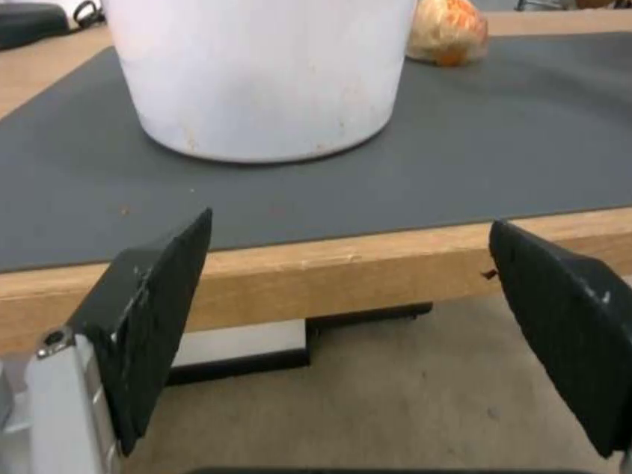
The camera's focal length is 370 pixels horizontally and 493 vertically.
Query: Depth to point (137, 206), please.
[A] 19 cm
[B] 9 cm
[C] 39 cm
[D] 78 cm
Result: [A] 19 cm
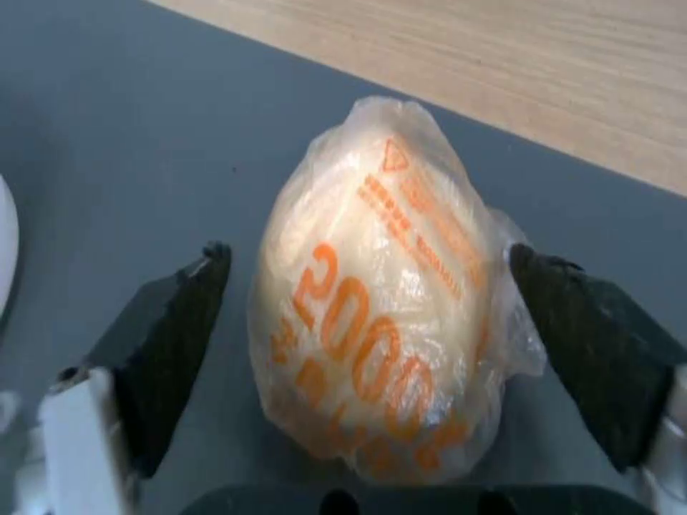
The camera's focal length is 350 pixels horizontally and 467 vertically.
Query: Depth to point (529, 192), please.
[A] 3 cm
[B] 16 cm
[C] 7 cm
[D] 2 cm
Result: [B] 16 cm
